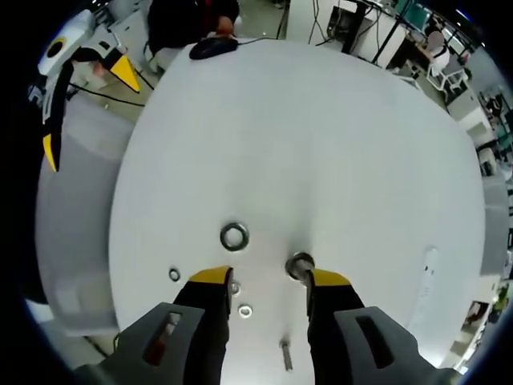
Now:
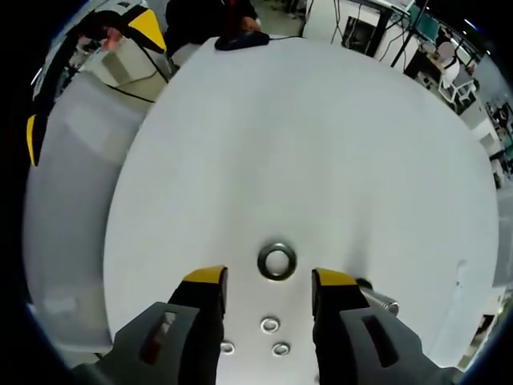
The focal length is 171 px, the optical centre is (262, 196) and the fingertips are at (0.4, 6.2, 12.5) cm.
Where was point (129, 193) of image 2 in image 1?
[129, 193]
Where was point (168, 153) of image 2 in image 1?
[159, 157]
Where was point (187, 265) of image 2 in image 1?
[185, 254]
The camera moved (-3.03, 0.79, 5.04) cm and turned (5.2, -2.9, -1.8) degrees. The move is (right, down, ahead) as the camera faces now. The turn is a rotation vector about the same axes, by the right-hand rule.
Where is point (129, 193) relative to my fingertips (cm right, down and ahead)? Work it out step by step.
In image 1: (129, 193)
Lens distortion: too large to triangulate
Depth by eye ~ 16.7 cm
Right of the camera ~ -16.7 cm
Down from the camera ~ -0.3 cm
From the fingertips = (right, down, depth) - fingertips = (-16.7, -0.3, 16.7) - (0.4, 6.2, 12.5) = (-17.1, -6.5, 4.2) cm
Is that point where the fingertips would close? no
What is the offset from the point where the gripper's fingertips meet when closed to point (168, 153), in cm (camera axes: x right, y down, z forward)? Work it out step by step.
In image 1: (159, 157)
Lens distortion: too large to triangulate
Depth by eye ~ 17.7 cm
Right of the camera ~ -11.2 cm
Down from the camera ~ -5.1 cm
From the fingertips = (right, down, depth) - fingertips = (-11.2, -5.1, 17.7) - (0.4, 6.2, 12.5) = (-11.6, -11.3, 5.2) cm
Is that point where the fingertips would close? no
